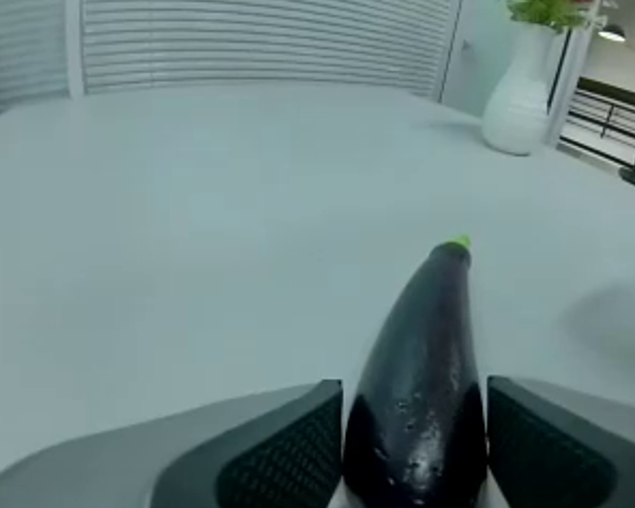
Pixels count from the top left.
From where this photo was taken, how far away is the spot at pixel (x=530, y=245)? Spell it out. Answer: nine inches
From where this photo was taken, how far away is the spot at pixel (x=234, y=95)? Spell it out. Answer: twenty-five inches
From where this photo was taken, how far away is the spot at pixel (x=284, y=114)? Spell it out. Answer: twenty inches
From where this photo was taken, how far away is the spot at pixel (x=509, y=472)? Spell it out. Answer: three inches
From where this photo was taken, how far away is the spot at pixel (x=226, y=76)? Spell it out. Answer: thirty inches
